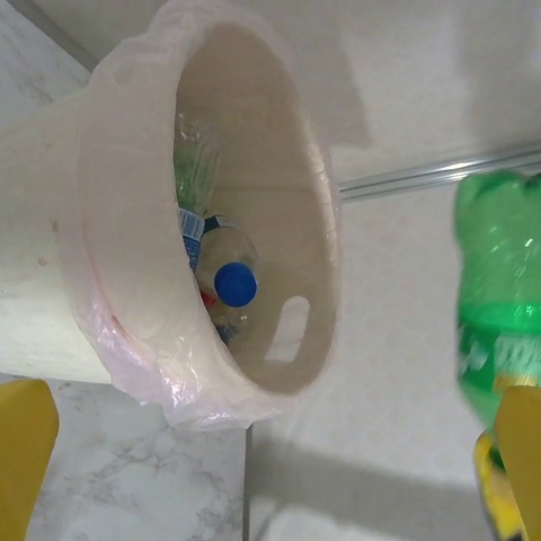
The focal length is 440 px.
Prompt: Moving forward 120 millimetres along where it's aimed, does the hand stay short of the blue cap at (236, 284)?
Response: Yes

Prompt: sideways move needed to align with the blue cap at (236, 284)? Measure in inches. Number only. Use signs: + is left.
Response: 1.2

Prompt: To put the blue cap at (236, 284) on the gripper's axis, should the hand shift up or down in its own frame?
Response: down

